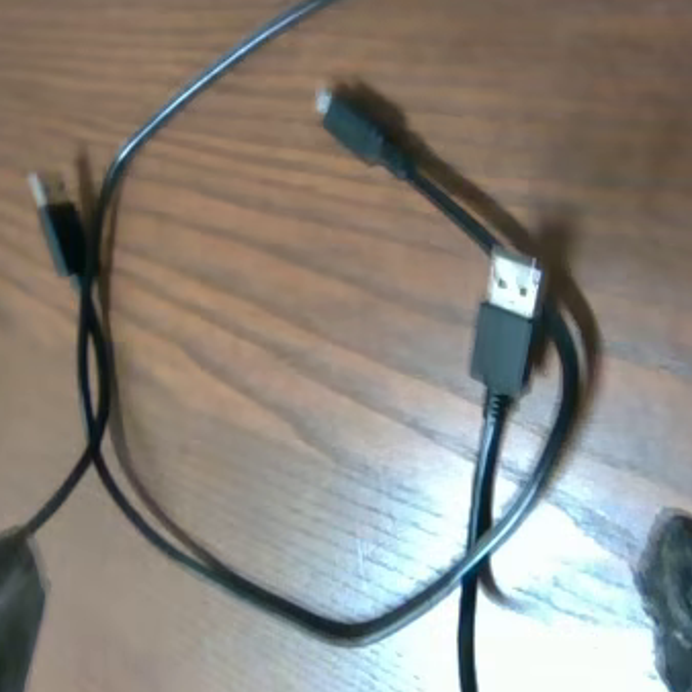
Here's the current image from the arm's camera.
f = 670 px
Judging by the image, how wide do you think the black USB plug located at (510,308) is, in mm?
14 millimeters
The black USB plug located at (510,308) — real length, in mm?
34 millimeters
